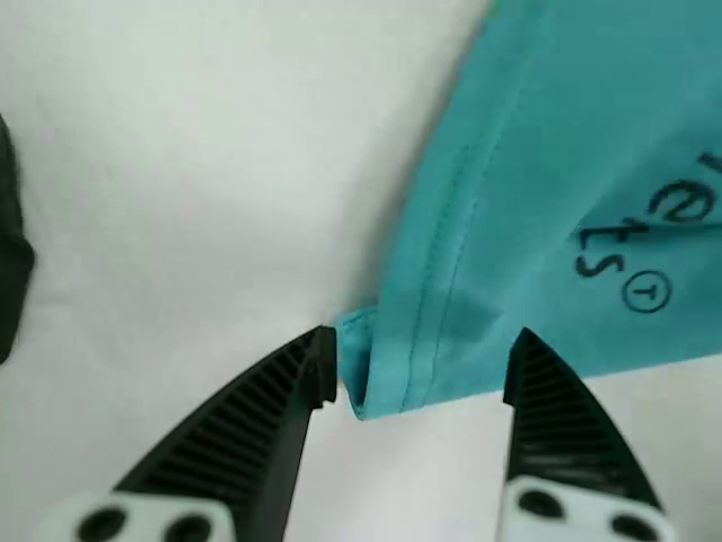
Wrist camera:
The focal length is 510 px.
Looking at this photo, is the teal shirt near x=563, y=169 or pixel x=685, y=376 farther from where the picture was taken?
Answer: Pixel x=685, y=376, by depth.
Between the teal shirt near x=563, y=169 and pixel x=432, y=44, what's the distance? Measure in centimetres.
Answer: Close to 4.8 centimeters.
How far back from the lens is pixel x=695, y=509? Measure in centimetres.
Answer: 17.6 centimeters, roughly.
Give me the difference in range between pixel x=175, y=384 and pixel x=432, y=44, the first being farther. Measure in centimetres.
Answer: 3.7 centimeters behind.
